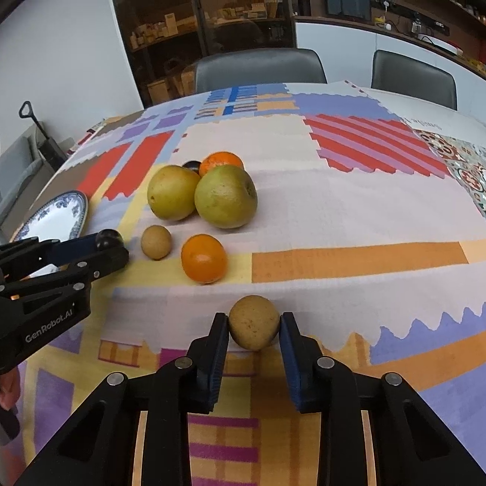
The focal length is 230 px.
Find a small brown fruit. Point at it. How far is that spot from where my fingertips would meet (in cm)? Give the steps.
Where the fingertips would meet: pixel (255, 321), depth ≈ 12.9 cm
Small brown fruit: pixel (254, 326), depth ≈ 10.5 cm
Ahead = object depth − fingertip depth = 10.5 − 12.9 = -2.4 cm
Right of the fingertips ≈ -0.1 cm
Down from the fingertips ≈ -0.4 cm
Distance = √(ahead² + right² + down²) = √((-2.4)² + (-0.1)² + (-0.4)²) = 2.4 cm
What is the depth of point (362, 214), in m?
0.181
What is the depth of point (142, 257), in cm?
18.0
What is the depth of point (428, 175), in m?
0.209
